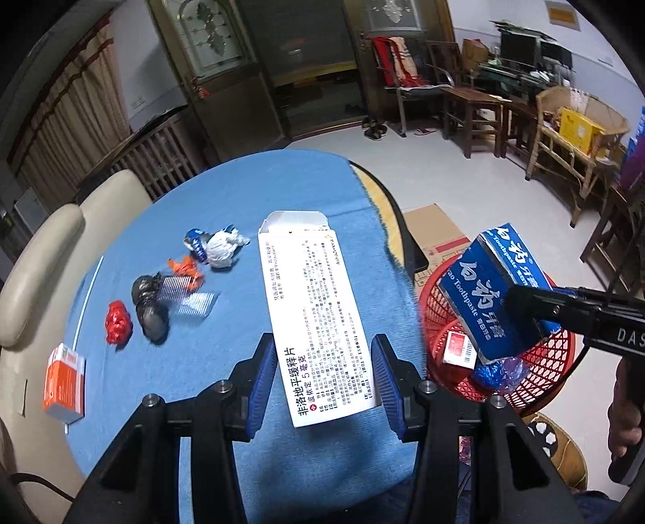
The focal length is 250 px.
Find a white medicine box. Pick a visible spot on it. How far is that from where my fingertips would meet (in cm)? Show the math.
Where the fingertips would meet: at (321, 341), depth ≈ 13.1 cm
White medicine box: at (317, 315), depth ≈ 12.3 cm
Ahead = object depth - fingertip depth = 12.3 - 13.1 = -0.8 cm
Right of the fingertips ≈ -0.2 cm
Down from the fingertips ≈ -1.6 cm
Distance = √(ahead² + right² + down²) = √((-0.8)² + (-0.2)² + (-1.6)²) = 1.8 cm
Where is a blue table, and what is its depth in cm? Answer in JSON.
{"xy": [241, 201], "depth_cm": 47.5}
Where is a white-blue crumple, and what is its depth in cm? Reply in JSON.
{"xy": [219, 248], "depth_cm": 32.6}
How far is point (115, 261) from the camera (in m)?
0.519
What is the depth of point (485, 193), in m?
1.237
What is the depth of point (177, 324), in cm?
30.9
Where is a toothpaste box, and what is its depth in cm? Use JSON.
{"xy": [496, 298], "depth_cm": 14.2}
